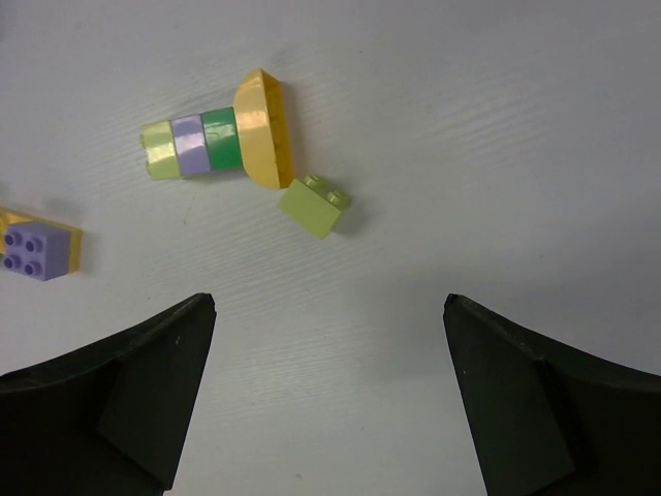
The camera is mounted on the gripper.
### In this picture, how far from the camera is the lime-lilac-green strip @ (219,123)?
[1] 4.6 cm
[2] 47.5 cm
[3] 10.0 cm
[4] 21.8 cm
[4]

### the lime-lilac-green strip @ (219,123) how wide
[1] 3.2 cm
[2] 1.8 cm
[2]

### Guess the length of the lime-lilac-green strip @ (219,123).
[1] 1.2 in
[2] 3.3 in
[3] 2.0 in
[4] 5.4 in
[1]

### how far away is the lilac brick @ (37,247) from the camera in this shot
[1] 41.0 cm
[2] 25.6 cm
[2]

